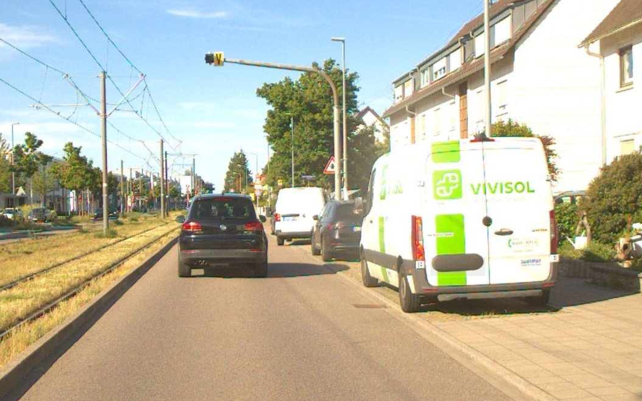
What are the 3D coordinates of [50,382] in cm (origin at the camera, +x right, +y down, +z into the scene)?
(-235, 151, 839)

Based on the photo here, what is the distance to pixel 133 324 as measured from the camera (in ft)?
40.4

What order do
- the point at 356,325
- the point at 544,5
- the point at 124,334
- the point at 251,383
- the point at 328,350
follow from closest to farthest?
the point at 251,383 < the point at 328,350 < the point at 124,334 < the point at 356,325 < the point at 544,5

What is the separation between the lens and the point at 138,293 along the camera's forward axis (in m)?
16.3

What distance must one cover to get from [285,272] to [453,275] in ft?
28.2

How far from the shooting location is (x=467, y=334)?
11.4m

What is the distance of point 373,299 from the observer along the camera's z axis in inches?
614

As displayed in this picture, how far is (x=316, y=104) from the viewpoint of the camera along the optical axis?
78930 millimetres

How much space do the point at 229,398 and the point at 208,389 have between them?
0.47 meters

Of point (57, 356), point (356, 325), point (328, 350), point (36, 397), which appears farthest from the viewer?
point (356, 325)

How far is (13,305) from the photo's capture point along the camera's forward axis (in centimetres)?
1421

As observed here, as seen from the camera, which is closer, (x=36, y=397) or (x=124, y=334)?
(x=36, y=397)

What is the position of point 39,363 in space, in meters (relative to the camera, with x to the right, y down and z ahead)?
(-2.64, 1.46, 9.03)

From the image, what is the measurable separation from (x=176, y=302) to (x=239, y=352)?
5004mm

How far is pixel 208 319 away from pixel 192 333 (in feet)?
4.91

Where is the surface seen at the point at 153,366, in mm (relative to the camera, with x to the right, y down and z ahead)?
(-1584, 1502, 9209)

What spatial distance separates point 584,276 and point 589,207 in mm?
3365

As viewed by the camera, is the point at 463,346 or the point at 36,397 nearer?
the point at 36,397

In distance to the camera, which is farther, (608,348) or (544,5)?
(544,5)

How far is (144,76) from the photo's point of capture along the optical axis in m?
44.3

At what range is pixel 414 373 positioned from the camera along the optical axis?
8.90 meters

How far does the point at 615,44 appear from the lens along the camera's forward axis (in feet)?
101

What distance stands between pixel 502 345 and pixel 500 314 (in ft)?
8.50
